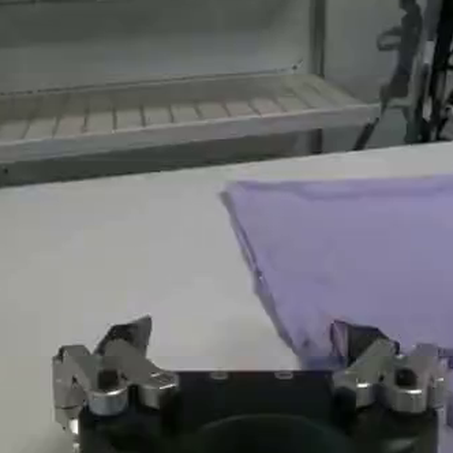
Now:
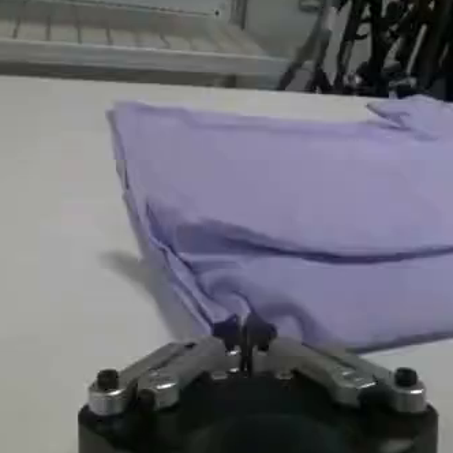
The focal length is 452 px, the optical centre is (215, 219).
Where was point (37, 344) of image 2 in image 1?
out of view
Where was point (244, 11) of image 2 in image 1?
[322, 60]
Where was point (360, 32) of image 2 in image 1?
out of view
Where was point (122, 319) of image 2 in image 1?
out of view
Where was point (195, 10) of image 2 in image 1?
[273, 69]
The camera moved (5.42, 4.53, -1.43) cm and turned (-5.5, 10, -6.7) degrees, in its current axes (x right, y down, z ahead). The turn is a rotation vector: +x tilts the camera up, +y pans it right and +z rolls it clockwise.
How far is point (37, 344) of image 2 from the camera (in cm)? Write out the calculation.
Same point in image 1: out of view, so can't triangulate
Depth ≈ 21.5 cm
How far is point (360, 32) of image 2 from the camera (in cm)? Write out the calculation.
Same point in image 1: out of view, so can't triangulate
Depth ≈ 111.5 cm
